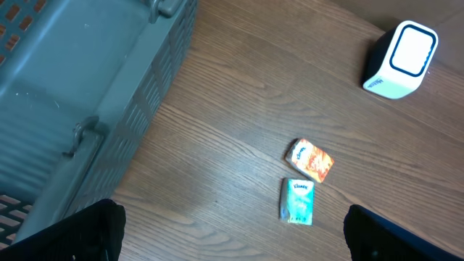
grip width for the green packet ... 5.4 centimetres
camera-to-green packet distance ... 40.5 centimetres
